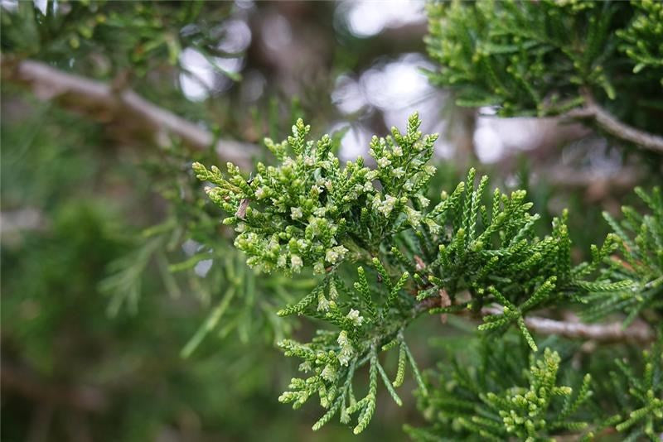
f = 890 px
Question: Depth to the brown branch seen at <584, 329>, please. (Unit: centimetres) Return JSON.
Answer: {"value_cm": 18.9}

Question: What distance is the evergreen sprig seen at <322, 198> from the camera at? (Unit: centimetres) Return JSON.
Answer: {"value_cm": 15.6}

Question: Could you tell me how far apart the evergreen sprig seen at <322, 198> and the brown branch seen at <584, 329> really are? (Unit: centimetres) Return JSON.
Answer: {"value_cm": 7.0}

